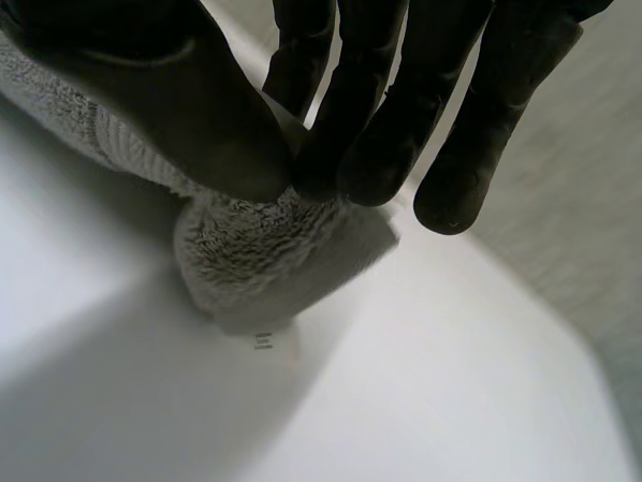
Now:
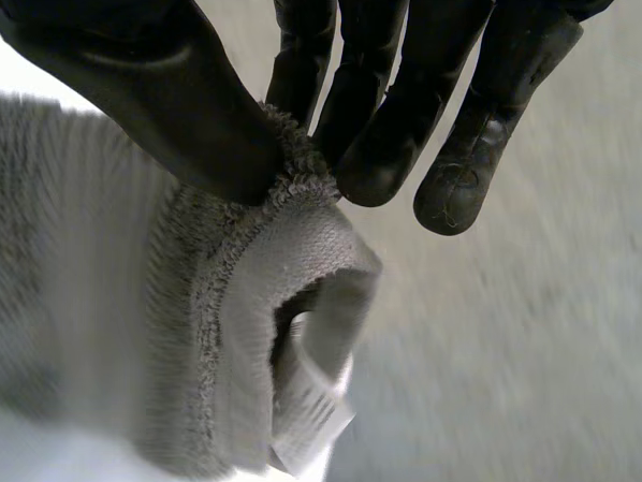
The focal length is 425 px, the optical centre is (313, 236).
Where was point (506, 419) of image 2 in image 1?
out of view
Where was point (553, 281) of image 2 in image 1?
out of view
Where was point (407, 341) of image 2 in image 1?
out of view
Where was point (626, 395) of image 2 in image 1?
out of view
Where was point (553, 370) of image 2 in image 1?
out of view
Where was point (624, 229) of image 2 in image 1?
out of view
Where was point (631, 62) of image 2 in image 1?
out of view
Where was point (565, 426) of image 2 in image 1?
out of view
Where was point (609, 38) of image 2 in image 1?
out of view
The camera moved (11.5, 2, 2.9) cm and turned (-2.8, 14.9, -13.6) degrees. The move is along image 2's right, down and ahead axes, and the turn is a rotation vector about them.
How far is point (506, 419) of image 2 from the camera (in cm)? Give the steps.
In image 1: out of view, so can't triangulate
Estimated depth ≈ 61.0 cm
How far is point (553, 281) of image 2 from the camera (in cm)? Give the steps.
In image 1: out of view, so can't triangulate
Estimated depth ≈ 54.4 cm
